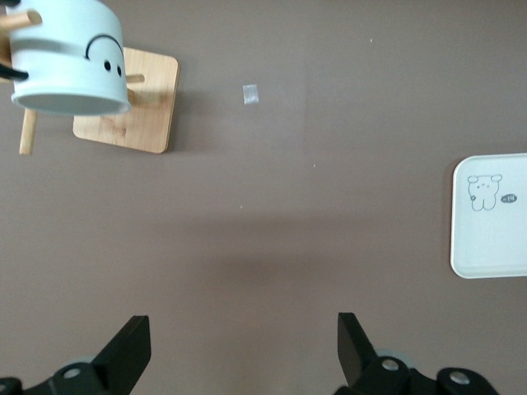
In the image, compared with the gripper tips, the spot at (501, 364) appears lower.
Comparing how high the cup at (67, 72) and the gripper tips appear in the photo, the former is higher.
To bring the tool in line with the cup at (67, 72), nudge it left.
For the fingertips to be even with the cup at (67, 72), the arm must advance 107 mm.
